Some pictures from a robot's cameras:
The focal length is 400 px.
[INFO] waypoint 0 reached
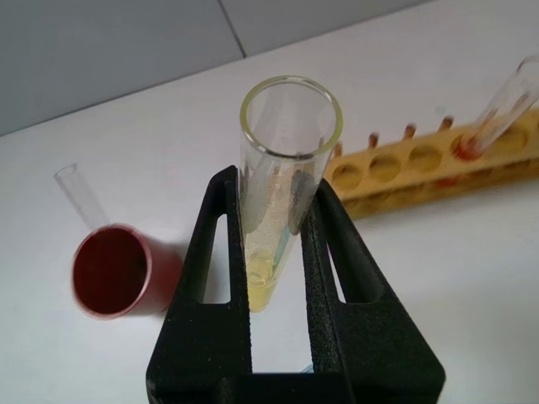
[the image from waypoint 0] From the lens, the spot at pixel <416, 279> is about 37 centimetres away.
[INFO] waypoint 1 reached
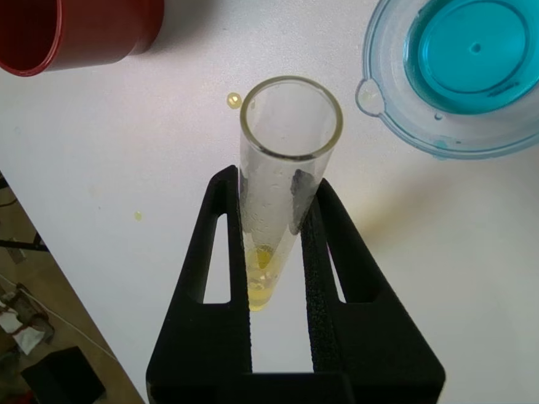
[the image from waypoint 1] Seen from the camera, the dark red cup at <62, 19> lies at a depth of 18 centimetres.
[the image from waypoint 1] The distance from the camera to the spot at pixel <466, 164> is 22 centimetres.
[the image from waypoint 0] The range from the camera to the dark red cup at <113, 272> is 40 centimetres.
